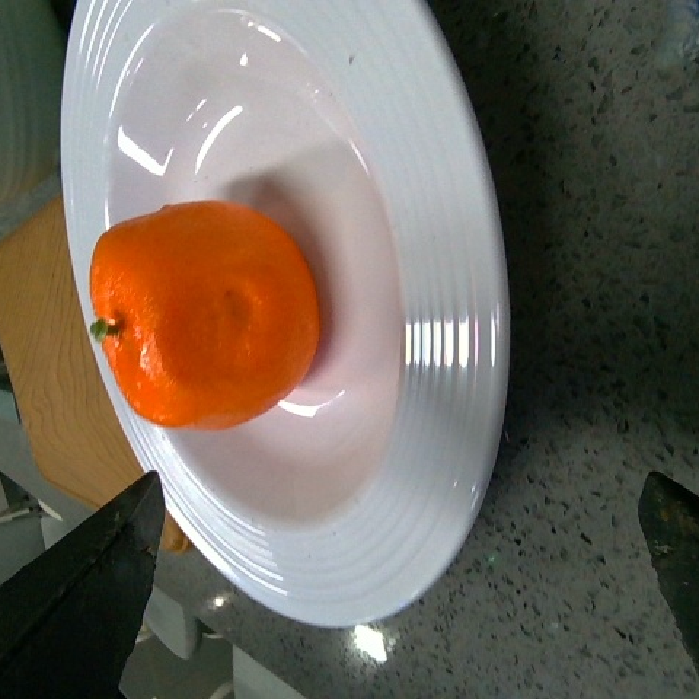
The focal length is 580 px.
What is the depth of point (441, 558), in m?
0.13
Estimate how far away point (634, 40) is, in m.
0.11
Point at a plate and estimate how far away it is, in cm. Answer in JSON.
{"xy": [457, 351], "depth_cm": 11.6}
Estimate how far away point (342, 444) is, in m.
0.18
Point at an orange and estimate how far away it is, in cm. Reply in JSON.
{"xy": [207, 312], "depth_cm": 15.7}
